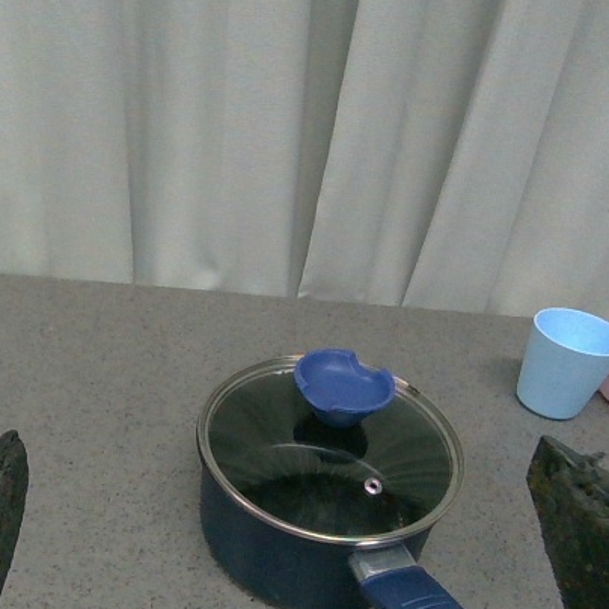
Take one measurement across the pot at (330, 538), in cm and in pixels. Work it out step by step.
Actual size ≈ 13.8 cm
Opposite edges: (223, 569), (440, 516)
Size in the image = √((440 - 223)² + (569 - 516)²) = 223 px
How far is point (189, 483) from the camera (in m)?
0.465
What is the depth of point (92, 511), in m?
0.434
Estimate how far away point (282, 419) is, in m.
0.418
